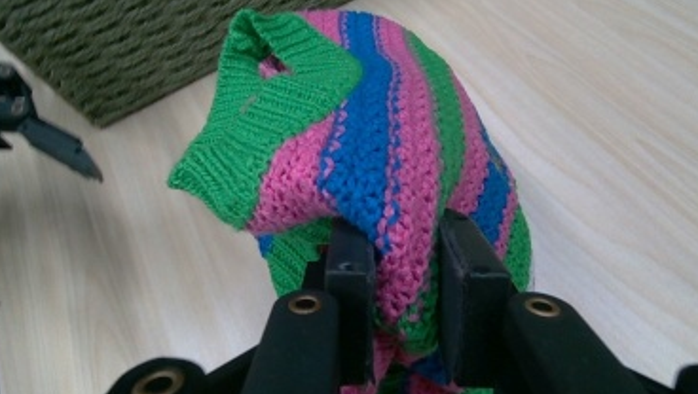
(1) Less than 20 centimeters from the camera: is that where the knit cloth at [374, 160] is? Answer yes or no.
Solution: yes
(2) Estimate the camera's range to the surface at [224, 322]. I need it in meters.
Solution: I'd estimate 0.251 meters.
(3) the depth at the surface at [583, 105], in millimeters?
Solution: Estimated at 278 millimeters.
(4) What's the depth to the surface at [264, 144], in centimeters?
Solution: The depth is 9.8 centimeters.
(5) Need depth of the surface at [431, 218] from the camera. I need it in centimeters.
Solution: Its depth is about 8.7 centimeters.
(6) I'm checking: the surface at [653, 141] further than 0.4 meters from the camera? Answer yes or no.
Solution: no
